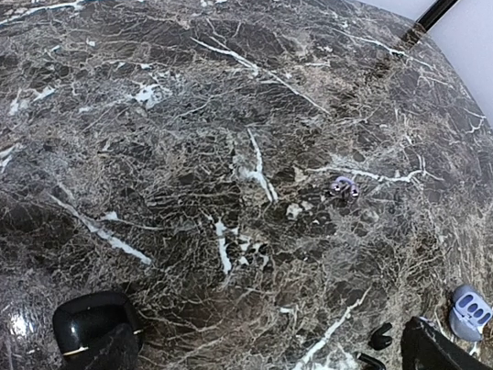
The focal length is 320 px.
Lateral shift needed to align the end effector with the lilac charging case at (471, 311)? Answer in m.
0.222 metres to the right
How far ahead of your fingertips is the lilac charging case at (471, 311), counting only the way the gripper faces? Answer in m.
~0.124 metres
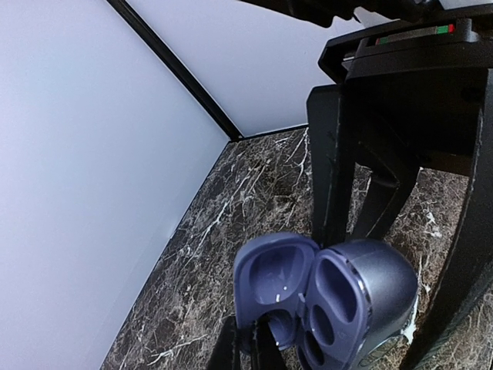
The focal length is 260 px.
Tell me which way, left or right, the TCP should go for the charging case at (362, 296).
right
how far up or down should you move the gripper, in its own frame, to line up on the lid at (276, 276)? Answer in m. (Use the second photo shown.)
0.024 metres up
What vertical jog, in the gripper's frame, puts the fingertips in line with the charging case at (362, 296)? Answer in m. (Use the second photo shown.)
0.038 metres up
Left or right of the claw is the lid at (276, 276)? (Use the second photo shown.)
right
